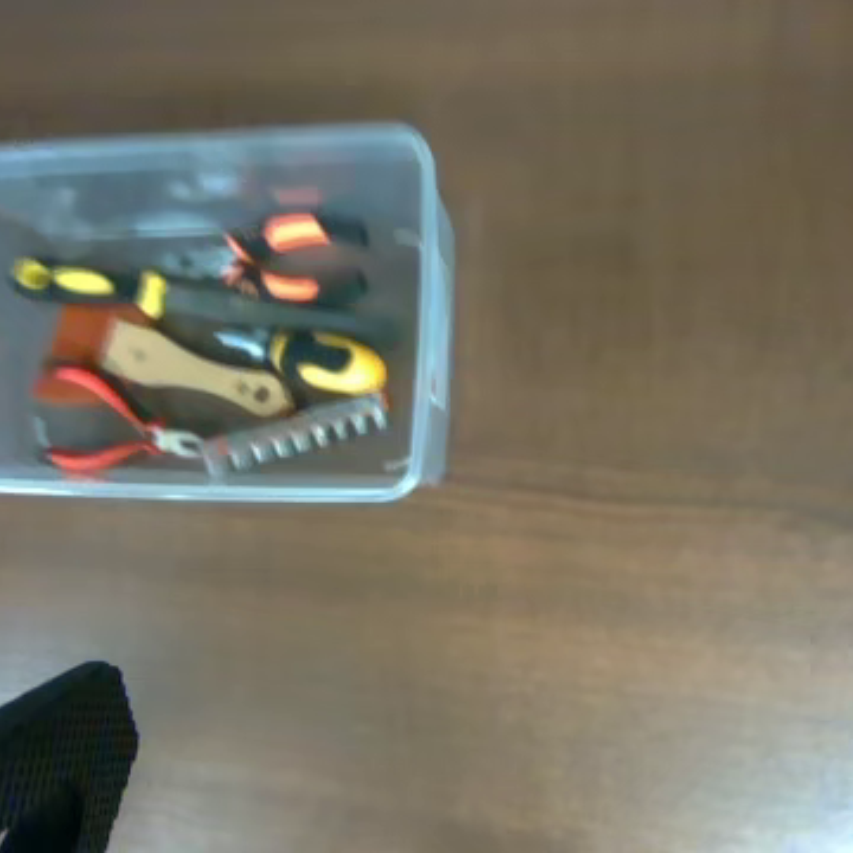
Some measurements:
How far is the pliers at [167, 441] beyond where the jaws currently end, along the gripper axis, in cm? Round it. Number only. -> 36
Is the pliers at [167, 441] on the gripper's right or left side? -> left
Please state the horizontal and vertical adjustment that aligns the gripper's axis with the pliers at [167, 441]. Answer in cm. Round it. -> 21 to the left, then 14 down
